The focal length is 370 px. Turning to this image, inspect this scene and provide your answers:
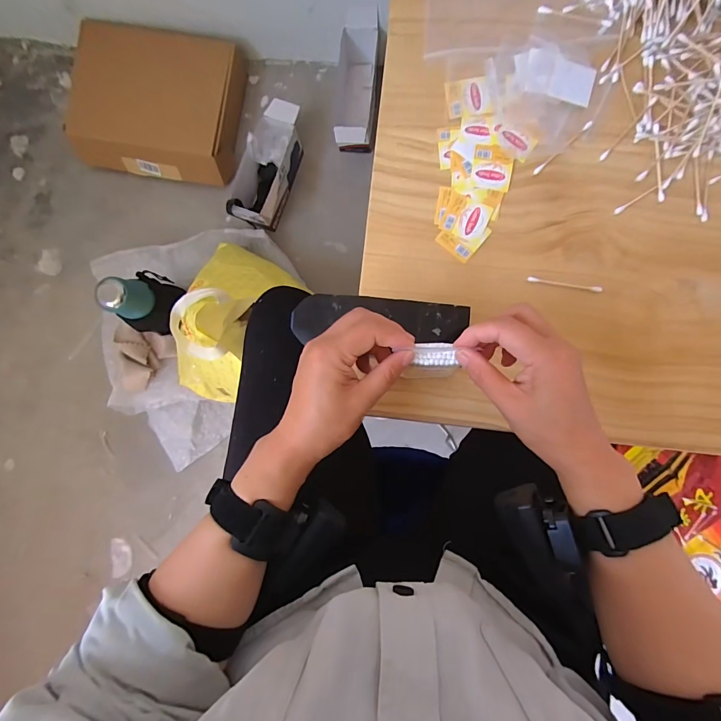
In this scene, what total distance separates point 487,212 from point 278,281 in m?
0.460

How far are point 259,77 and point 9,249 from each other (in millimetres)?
780

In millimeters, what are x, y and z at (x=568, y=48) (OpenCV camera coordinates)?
(206, -308, 365)

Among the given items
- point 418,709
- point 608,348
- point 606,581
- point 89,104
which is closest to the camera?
point 418,709

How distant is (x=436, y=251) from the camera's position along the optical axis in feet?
1.218

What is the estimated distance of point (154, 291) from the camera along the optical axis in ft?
2.424

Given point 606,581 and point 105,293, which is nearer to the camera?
point 606,581

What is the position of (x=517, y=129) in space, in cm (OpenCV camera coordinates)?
(15.7, -23.1, 37.1)

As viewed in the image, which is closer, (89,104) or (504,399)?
(504,399)

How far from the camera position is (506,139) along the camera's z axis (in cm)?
37.2

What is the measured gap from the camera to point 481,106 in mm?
373

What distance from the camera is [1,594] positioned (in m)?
1.007

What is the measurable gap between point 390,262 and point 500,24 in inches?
10.53

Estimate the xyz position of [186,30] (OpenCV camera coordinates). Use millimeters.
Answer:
(-418, -792, 887)

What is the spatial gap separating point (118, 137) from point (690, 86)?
1053 millimetres

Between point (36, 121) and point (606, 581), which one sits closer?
point (606, 581)

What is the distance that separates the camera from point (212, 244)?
0.874 meters

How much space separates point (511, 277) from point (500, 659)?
30.4cm

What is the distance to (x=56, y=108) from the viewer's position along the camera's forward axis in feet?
3.082

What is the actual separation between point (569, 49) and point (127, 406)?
3.246ft

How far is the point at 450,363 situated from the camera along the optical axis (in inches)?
11.72

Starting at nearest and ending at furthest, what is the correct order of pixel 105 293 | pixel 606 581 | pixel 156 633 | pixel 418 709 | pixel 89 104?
pixel 418 709 → pixel 156 633 → pixel 606 581 → pixel 105 293 → pixel 89 104

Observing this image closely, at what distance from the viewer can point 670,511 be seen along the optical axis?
9.39 inches
